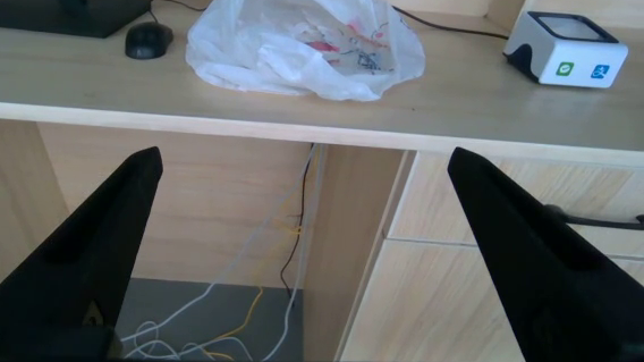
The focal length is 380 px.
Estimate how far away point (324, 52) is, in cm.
52.5
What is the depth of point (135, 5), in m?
0.618
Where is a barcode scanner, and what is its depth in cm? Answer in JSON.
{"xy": [570, 55], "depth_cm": 47.4}
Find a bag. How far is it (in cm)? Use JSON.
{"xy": [304, 31], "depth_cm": 58.1}
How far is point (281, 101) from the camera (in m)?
0.401
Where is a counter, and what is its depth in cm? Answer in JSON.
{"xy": [293, 119], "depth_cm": 37.2}
